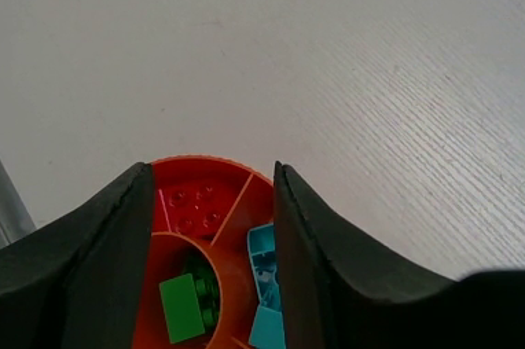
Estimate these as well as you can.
the green brick span (centimeters): 3.0
true width of the green brick (centimeters): 1.8
